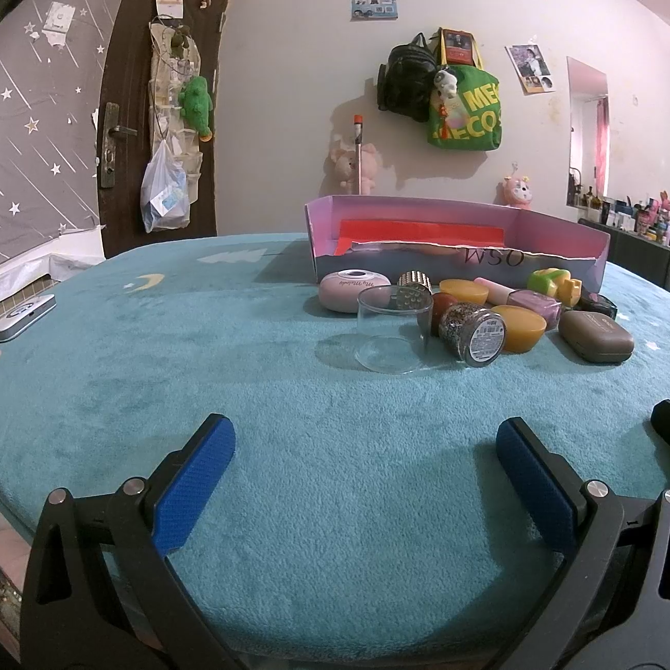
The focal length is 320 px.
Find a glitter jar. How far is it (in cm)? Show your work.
Pixel: (470, 331)
Edge pixels: (458, 359), (484, 307)
Size in pixels = √((484 - 458)² + (359 - 307)²) = 58 px
Real size ≈ 3.0 cm
Distance = focal length × real size / size in pixels = 320 × 3.0 / 58 = 16.6 cm
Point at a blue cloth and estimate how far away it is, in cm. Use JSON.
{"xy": [365, 524], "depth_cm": 8.1}
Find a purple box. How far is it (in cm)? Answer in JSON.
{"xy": [539, 240], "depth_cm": 40.5}
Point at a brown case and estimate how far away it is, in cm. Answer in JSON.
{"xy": [597, 338], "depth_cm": 15.4}
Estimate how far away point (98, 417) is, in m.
0.107
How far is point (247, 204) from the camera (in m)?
1.335
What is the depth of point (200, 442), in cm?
8.5
